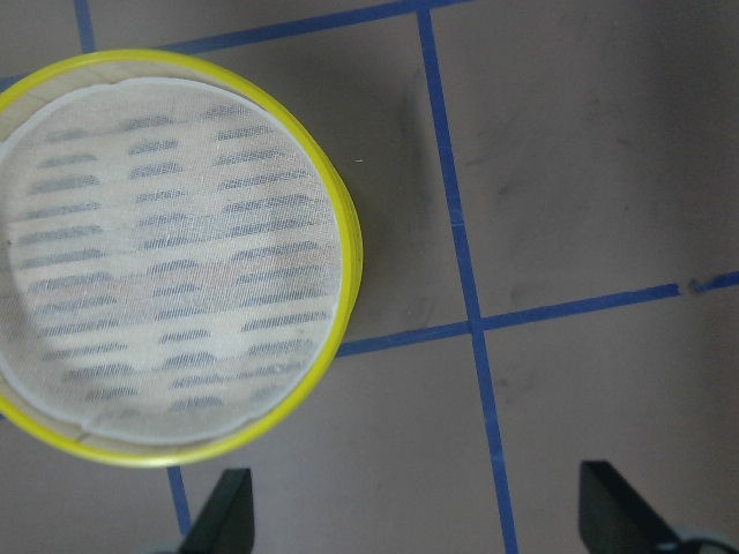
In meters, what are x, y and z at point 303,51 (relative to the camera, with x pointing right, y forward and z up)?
(-0.053, 0.382, 0.159)

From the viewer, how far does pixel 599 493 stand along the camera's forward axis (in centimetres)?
13.2

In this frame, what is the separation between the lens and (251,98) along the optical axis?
0.263 m

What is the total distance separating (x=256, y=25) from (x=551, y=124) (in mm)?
223

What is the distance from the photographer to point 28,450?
15.75 inches

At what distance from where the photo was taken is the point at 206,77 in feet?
0.886

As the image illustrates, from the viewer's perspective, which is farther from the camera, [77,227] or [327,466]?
[327,466]

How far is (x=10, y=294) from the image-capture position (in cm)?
30.4

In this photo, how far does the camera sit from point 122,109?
0.295m

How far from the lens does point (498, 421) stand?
40.0cm

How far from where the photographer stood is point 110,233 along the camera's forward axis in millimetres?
304

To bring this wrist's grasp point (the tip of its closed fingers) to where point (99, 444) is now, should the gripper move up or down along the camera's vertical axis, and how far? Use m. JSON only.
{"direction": "down", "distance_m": 0.032}

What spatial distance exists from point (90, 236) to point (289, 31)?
0.648 ft

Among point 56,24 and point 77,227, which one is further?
point 56,24

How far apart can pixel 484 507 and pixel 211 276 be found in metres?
0.268

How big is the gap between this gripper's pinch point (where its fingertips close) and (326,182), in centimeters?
15.7

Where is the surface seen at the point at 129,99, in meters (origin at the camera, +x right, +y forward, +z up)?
(-0.136, 0.294, 0.096)

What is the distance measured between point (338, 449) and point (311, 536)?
0.071 m

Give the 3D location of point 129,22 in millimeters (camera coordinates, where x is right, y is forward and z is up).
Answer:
(-176, 379, 179)

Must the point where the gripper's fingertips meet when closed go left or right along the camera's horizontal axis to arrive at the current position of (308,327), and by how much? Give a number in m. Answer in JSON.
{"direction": "left", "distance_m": 0.050}

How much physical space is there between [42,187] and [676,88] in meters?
0.424

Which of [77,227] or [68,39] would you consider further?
[68,39]

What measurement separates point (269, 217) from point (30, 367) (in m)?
0.160

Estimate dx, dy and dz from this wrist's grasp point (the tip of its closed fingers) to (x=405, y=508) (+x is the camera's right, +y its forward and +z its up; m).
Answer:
(0.011, 0.244, -0.118)

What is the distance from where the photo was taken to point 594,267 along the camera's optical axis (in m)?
0.393
